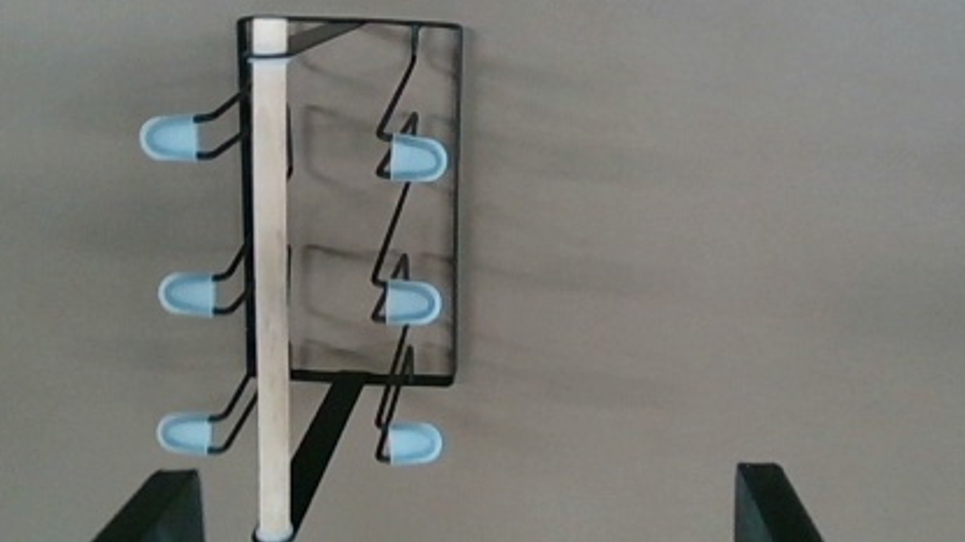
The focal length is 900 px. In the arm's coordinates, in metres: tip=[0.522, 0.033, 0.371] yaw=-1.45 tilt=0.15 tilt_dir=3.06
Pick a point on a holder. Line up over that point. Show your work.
Holder: at (415, 303)
Spot straight below the gripper: (532, 96)
Error right in the picture ≈ -0.050 m
Error up in the picture ≈ -0.067 m
Picture right, in the arm's axes = (cos(yaw), sin(yaw)) = (cos(-1.45), sin(-1.45)) = (0.121, -0.993)
Picture up, in the arm's axes = (-sin(yaw), cos(yaw)) = (0.993, 0.121)
Move = error right × picture right + error up × picture up = -0.050 × (0.121, -0.993) + (-0.067) × (0.993, 0.121) = (-0.073, 0.042) m
New position = tip + move = (0.522, 0.033) + (-0.073, 0.042) = (0.449, 0.075) m
Distance to move = √((-0.073)² + 0.042²) = 0.084 m
Lined up already (within 0.02 m)? 0.084 ≥ 0.02, so no
